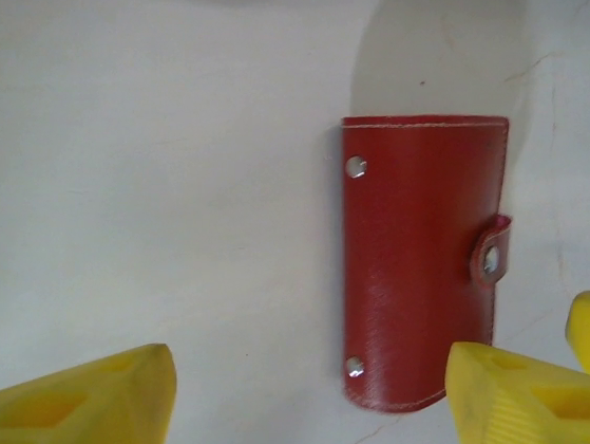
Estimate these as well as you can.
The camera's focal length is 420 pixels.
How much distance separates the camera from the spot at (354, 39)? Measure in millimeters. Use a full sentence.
The spot at (354, 39) sits 144mm from the camera.
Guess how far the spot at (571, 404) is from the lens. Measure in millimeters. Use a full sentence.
Looking through the camera, the spot at (571, 404) is about 71mm away.
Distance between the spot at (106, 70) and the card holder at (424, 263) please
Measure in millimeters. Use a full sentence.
The direct distance between the spot at (106, 70) and the card holder at (424, 263) works out to 113mm.
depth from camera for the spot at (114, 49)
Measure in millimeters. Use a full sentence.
The distance from the camera to the spot at (114, 49) is 112mm.
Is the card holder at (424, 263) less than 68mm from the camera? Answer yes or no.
No
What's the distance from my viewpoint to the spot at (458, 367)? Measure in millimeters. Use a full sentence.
The spot at (458, 367) lies at roughly 87mm from the camera.
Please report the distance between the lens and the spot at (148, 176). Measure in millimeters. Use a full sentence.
The spot at (148, 176) has a depth from the camera of 122mm.
